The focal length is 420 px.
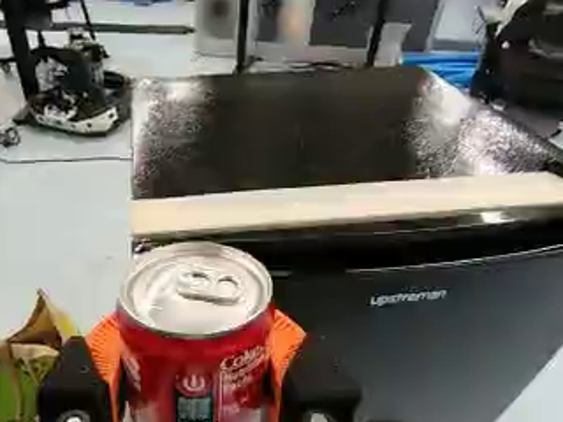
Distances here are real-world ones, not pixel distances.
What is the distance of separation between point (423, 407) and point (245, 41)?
115.76 inches

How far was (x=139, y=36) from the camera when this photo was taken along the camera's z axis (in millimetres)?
3963

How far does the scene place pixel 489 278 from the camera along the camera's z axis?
0.42 metres

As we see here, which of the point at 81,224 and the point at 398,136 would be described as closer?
the point at 398,136

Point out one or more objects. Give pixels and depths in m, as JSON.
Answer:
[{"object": "black fridge", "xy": [317, 136], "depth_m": 0.519}, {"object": "red soda can", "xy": [196, 417], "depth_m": 0.148}]

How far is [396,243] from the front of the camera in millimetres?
388

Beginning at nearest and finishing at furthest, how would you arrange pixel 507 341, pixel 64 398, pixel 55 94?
1. pixel 64 398
2. pixel 507 341
3. pixel 55 94

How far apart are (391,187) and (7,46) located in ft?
13.66

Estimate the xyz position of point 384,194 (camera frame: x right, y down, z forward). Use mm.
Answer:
(91, -13, 418)

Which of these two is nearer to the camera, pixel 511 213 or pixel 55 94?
pixel 511 213

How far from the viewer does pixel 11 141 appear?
2019 millimetres

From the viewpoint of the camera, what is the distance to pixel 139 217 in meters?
0.35

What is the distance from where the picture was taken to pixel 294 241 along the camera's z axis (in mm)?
361

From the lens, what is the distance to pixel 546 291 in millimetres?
448

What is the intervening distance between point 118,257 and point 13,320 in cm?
41.9

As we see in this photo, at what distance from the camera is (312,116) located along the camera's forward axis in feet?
1.85

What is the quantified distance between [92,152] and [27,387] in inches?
59.19

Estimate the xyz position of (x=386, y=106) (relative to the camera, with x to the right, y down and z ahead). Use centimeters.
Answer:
(13.2, -13.4, 60.7)
